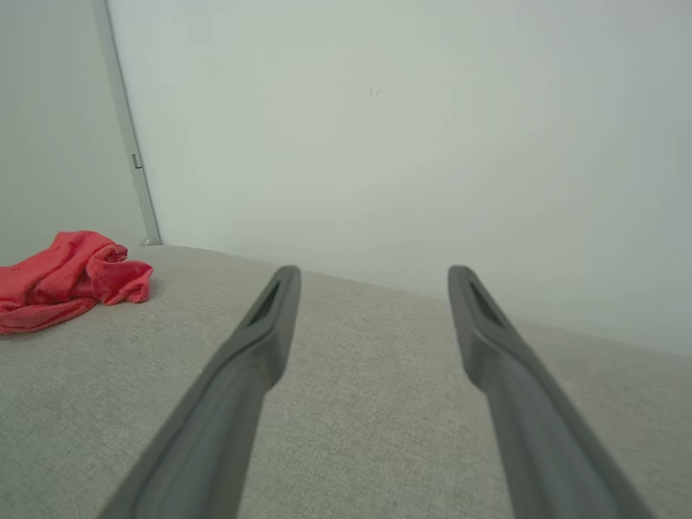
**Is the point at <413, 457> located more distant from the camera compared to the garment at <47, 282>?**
no

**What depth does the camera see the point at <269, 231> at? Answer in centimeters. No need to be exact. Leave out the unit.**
81

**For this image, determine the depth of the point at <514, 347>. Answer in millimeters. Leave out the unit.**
74

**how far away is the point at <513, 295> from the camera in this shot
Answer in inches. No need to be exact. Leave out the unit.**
23

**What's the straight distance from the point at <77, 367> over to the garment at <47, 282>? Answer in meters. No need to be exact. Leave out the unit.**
0.13

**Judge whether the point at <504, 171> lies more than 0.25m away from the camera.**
yes

